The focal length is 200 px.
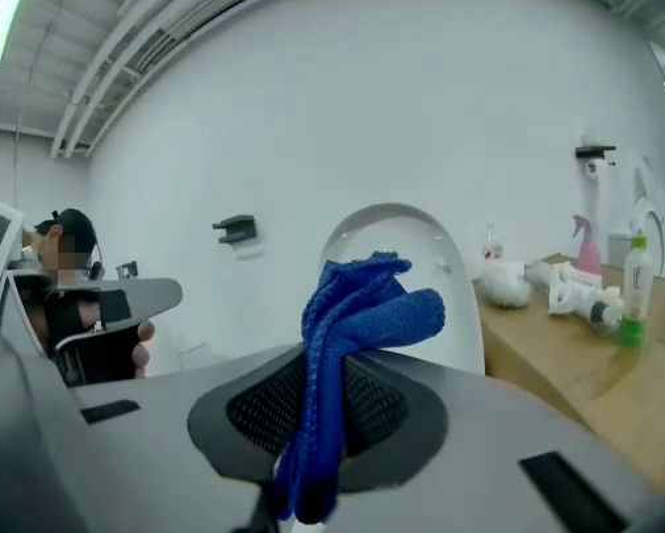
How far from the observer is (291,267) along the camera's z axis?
867 mm

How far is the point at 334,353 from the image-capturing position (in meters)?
0.098

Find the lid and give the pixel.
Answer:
(429, 250)

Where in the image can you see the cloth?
(350,327)

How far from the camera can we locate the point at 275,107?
752 millimetres

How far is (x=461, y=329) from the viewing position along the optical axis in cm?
42.6

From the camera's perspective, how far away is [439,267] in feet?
1.469

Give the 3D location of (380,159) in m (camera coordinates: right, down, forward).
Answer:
(0.199, -0.423, 0.717)

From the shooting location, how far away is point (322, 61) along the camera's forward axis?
2.186 ft

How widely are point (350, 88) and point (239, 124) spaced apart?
0.584 m

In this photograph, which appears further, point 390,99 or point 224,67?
point 224,67

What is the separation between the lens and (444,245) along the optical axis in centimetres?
43.1

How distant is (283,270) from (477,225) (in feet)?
2.757

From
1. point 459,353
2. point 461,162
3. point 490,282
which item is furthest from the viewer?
point 461,162

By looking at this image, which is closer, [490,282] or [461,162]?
[490,282]

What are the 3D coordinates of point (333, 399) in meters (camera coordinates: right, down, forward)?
(0.001, 0.068, 0.094)

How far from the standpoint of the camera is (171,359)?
0.710m

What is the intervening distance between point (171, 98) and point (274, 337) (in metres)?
1.776

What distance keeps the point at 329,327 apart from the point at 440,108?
97.9cm
